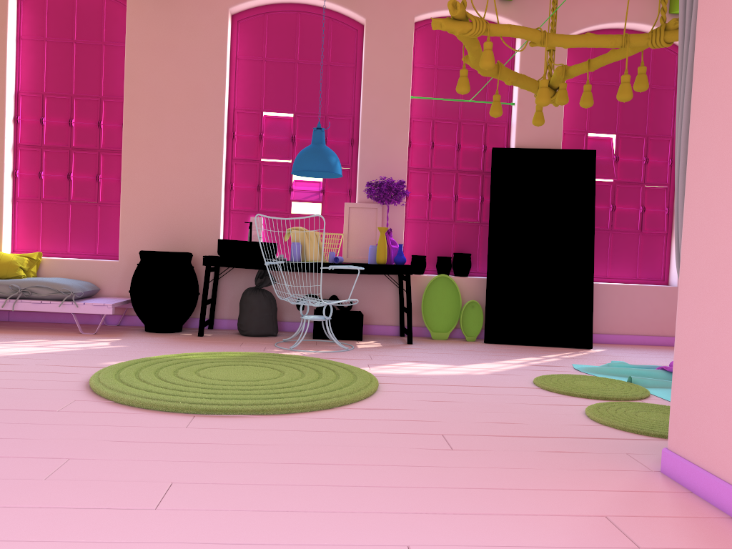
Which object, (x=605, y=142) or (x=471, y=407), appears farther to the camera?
(x=605, y=142)

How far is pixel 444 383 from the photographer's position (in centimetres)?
459

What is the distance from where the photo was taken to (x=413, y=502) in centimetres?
234

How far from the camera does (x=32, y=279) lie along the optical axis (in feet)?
20.5

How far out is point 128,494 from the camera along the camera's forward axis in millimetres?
2279

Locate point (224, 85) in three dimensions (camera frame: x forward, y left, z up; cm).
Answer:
(697, 155, 216)

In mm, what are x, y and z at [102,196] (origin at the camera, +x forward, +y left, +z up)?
(7131, 2963, 955)

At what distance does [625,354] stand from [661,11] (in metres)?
3.56

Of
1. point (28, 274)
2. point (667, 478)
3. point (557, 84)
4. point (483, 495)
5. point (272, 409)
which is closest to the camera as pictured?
point (483, 495)

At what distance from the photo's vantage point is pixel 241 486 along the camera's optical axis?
2.42m

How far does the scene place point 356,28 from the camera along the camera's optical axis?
725 centimetres

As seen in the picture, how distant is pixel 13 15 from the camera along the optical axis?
6.88m

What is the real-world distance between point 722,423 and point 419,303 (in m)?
4.88

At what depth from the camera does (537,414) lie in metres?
3.78

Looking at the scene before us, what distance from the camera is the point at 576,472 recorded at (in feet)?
9.04

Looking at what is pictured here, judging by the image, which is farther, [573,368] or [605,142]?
[605,142]

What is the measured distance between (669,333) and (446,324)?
8.85ft

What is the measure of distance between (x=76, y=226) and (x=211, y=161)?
1.71 meters

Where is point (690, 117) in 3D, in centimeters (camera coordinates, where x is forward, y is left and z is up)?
(274, -140, 71)

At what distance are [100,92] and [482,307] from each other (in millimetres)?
4940

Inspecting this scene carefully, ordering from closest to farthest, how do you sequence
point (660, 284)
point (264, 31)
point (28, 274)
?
point (28, 274), point (264, 31), point (660, 284)

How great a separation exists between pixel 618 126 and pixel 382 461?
6181 mm

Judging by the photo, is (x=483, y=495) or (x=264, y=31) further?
(x=264, y=31)
